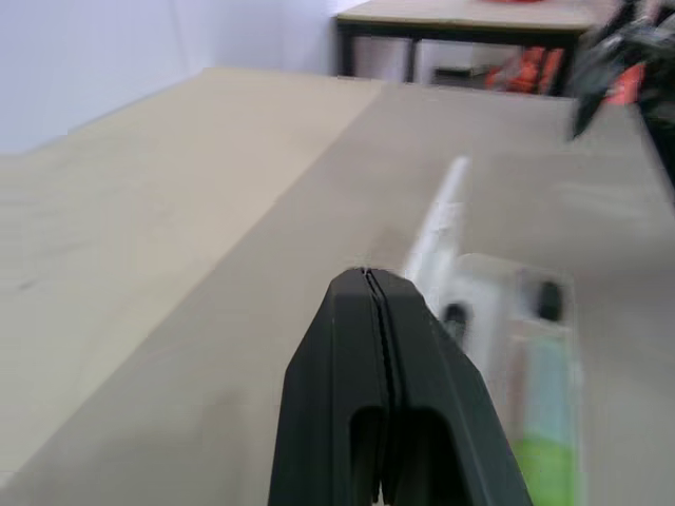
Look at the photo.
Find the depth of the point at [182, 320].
about 0.309 m

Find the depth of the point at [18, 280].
about 0.347 m

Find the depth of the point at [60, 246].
about 0.386 m

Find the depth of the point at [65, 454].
about 0.226 m

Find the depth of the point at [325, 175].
about 0.487 m

